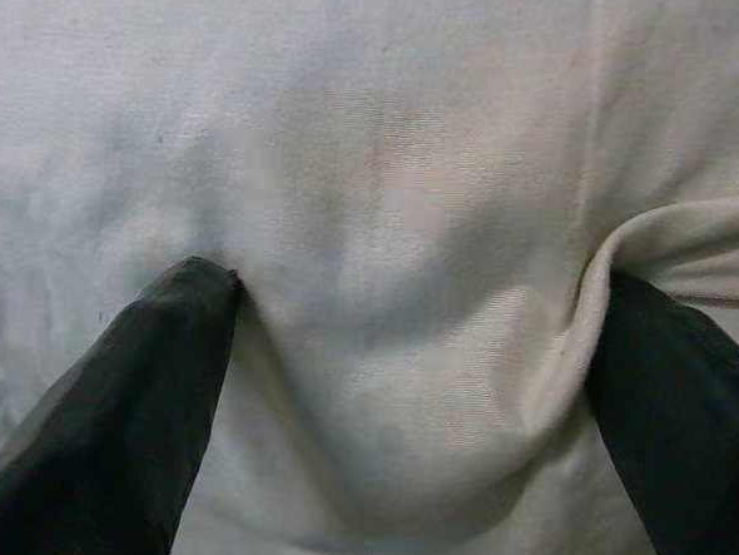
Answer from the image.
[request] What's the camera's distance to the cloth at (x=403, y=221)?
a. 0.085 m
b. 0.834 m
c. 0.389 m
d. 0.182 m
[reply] a
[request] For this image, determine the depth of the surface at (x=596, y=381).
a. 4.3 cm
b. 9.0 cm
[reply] b
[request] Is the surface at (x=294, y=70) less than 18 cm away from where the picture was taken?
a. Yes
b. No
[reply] a
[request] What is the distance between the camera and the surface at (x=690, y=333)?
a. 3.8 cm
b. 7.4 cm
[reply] b
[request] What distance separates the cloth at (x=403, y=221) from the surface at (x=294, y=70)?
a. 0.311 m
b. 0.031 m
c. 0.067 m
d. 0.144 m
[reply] b
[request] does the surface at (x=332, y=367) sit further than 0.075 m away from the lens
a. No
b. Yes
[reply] b
